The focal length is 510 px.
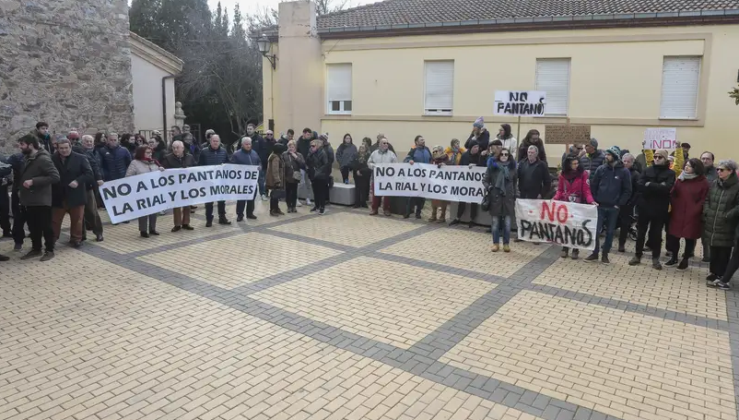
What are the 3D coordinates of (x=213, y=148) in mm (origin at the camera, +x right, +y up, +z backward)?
(-3385, 1344, -11327)

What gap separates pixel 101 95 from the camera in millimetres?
15569

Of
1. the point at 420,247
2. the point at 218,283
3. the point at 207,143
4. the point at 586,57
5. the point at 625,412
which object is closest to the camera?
the point at 625,412

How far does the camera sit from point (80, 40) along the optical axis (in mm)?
14862

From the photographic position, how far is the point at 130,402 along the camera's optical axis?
4.24m

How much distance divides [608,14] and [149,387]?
1583cm

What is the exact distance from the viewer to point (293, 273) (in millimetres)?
7689

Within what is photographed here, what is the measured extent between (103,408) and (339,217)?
8.62m

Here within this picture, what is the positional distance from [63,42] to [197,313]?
39.2 ft

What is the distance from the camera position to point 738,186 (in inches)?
282

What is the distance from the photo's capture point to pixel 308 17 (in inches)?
734

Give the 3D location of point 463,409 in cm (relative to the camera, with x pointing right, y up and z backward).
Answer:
(76, -160, -410)

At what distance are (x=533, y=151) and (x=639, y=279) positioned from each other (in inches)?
110

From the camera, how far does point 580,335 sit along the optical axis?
18.2 feet

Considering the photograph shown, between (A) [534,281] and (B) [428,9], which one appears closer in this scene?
(A) [534,281]

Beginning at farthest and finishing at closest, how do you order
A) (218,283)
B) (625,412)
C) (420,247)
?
(420,247) → (218,283) → (625,412)

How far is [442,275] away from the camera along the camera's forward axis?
769 centimetres

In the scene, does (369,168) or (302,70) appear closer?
(369,168)

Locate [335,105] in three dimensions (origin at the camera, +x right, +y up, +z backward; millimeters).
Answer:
(-1251, 3930, -19435)

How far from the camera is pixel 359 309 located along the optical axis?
624cm

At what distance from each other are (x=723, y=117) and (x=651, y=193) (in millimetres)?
9014

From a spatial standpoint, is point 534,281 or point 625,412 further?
point 534,281

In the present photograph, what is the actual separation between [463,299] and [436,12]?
1483cm
